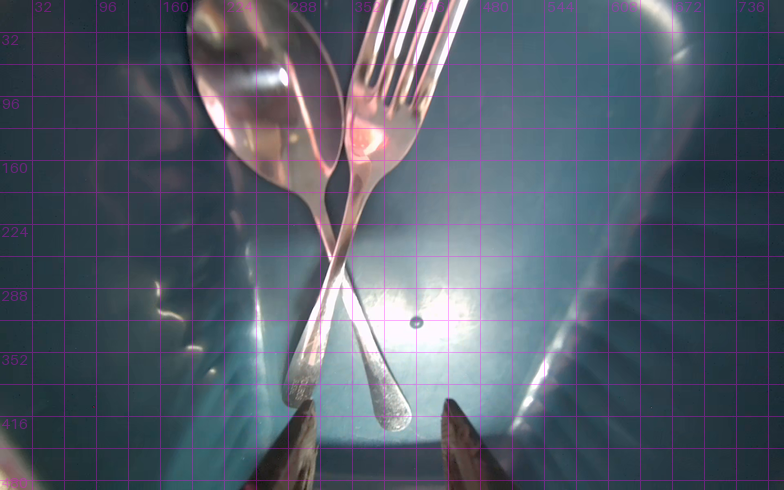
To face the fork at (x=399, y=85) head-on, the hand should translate 6 mm to the right and 93 mm up.
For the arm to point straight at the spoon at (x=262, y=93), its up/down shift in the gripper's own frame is 91 mm up.
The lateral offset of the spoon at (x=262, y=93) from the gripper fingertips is 31 mm to the left.
